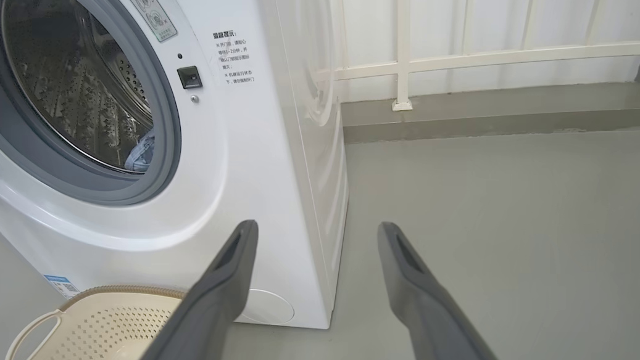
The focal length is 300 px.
* **less depth (the point at (357,172) vs the point at (277,270)):** point at (277,270)
* **the point at (398,188) vs the point at (49,191) nearer:** point at (49,191)
* **Distance (the point at (482,110), the point at (585,287)) (mm):** 639
* **the point at (482,110) distance from lens (mm):** 985
* **closer one (the point at (585,287), the point at (561,132)):** point at (585,287)
* **dist the point at (561,132) to the point at (277,270) (mm):** 1005
